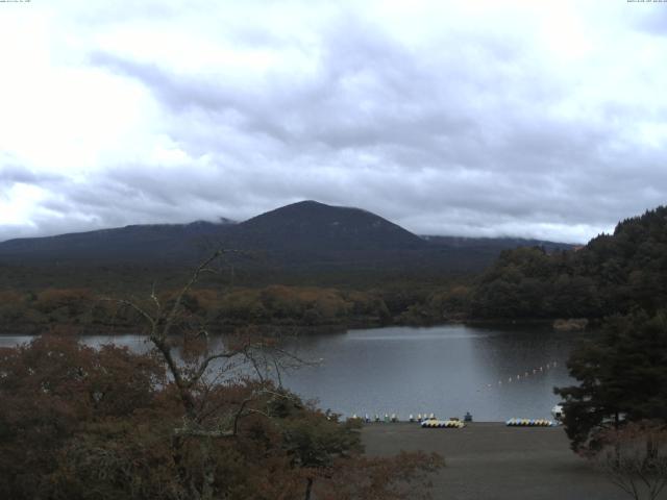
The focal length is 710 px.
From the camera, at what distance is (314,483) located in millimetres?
13250

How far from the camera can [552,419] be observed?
26.5 meters

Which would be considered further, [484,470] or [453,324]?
[453,324]

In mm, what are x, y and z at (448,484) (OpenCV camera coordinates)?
(2667, 5442, 16359)

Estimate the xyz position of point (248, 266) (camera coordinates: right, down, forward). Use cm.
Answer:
(-97, 18, 808)

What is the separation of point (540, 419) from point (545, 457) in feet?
25.1

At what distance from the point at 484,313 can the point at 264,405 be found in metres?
71.0

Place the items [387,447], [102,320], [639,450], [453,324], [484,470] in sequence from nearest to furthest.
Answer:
[102,320] < [639,450] < [484,470] < [387,447] < [453,324]

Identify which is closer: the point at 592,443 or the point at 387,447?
the point at 592,443

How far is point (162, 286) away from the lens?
7062 cm

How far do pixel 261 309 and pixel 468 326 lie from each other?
21.5 m

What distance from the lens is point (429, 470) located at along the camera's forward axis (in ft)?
30.2

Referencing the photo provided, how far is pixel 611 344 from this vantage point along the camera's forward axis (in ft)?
57.8

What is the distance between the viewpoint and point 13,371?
13.4 metres

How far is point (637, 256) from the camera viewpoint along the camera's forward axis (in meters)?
77.0

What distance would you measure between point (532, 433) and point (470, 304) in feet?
188

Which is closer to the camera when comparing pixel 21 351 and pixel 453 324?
pixel 21 351

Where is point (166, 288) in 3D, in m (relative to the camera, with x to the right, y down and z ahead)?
(-16.80, 3.82, 70.94)

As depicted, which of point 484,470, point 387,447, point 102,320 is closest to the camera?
point 102,320

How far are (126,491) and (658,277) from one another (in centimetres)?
5004

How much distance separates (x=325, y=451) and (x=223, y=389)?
14.7 ft

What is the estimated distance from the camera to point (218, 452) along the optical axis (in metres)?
8.12

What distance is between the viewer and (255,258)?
6.89m
